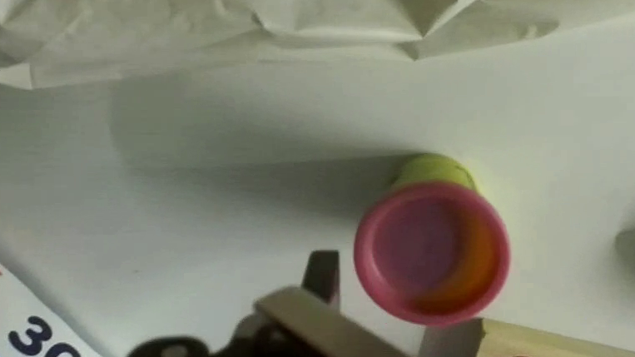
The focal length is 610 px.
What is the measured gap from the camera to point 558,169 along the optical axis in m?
0.227

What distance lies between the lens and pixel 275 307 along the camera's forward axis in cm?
11.7

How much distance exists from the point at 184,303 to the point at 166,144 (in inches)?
2.94

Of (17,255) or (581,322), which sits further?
(17,255)

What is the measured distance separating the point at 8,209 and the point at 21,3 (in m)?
0.138

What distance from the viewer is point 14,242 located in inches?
11.27

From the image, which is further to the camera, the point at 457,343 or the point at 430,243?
the point at 457,343

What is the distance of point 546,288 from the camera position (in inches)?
9.69

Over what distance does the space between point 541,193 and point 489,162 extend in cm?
2.4

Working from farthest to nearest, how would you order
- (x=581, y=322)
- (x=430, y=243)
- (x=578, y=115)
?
(x=581, y=322) > (x=578, y=115) > (x=430, y=243)

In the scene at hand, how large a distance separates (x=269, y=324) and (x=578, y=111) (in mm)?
158

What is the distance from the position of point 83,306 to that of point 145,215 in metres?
0.059

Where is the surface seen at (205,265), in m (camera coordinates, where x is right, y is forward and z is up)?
(-0.048, 0.272, -0.038)

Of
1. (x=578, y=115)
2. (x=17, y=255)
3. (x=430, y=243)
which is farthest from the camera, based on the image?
(x=17, y=255)

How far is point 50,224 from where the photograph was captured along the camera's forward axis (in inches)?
11.02

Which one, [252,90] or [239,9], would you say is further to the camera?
[252,90]

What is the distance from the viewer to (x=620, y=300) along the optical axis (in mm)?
242

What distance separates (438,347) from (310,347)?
17.9 cm

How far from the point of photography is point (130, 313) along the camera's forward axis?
289mm

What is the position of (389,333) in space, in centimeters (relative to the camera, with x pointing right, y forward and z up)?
(3.2, 27.0, -6.9)

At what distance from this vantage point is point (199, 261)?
0.272m

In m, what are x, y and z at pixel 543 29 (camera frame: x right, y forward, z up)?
(0.077, 0.202, 0.051)

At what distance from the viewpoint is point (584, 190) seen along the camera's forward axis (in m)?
0.228
